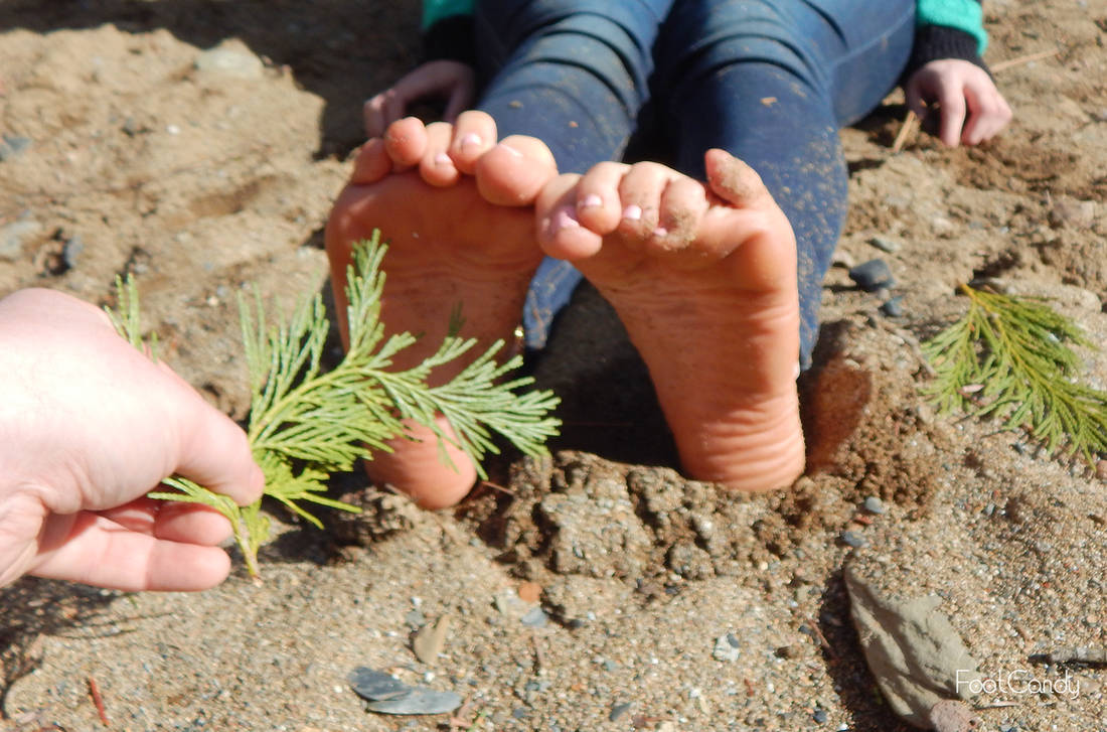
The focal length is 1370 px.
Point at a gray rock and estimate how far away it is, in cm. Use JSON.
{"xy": [910, 649], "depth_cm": 57.8}
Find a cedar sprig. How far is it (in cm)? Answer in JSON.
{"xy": [351, 398], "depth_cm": 61.5}
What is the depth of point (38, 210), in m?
0.835
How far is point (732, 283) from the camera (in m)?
0.573
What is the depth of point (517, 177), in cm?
55.9
